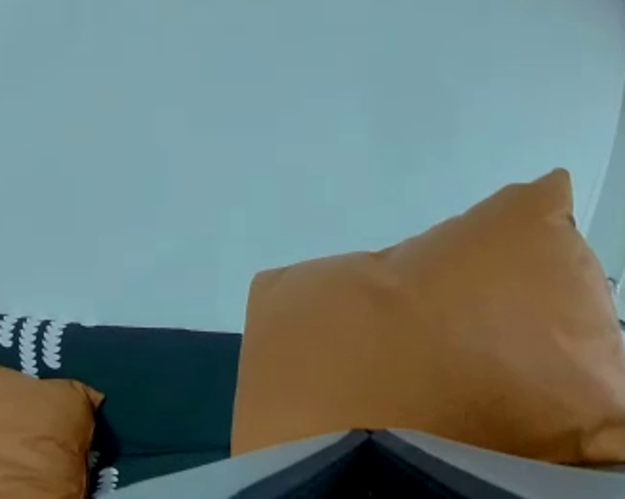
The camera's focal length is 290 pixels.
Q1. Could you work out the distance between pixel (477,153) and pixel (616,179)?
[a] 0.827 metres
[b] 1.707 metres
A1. b

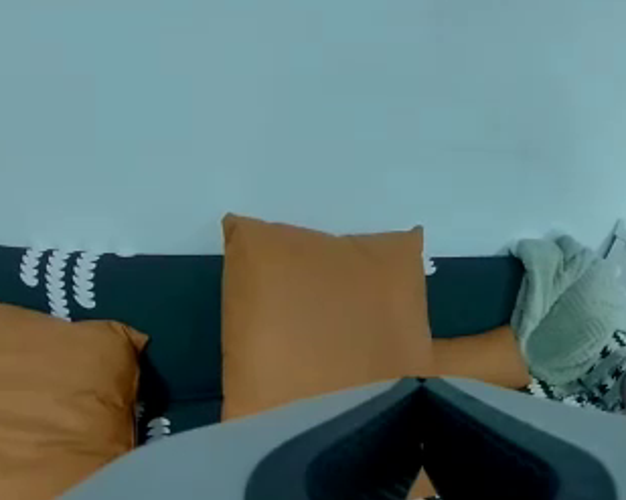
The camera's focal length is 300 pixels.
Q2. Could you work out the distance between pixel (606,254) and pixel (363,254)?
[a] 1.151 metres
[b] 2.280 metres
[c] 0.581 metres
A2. a

